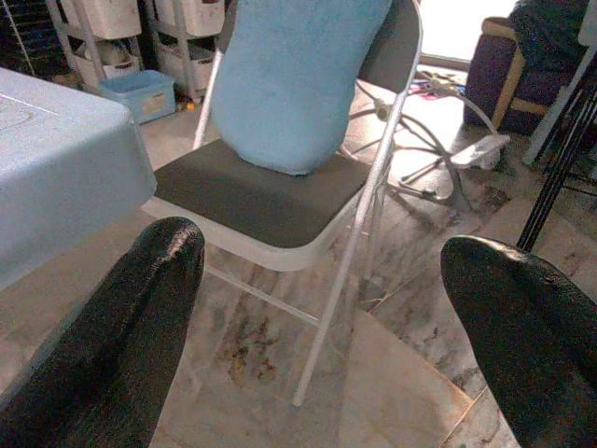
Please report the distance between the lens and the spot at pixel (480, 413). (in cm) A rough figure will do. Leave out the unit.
79

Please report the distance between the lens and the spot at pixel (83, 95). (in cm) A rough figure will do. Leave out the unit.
19

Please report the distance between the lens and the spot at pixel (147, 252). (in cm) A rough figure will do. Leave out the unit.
8

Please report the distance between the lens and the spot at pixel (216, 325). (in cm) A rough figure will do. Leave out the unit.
92

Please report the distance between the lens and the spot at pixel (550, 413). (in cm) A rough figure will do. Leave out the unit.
6

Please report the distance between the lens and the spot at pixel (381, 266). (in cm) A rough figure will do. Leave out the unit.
110

